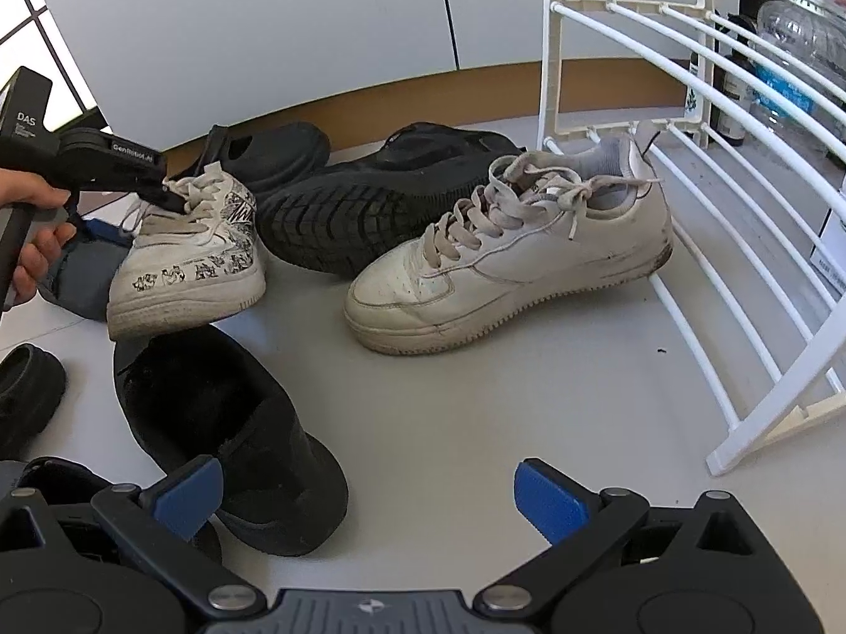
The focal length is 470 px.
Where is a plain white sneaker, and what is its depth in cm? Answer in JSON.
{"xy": [510, 259], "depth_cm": 32.0}
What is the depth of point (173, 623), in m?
0.048
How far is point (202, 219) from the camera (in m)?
0.337
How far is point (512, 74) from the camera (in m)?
0.543
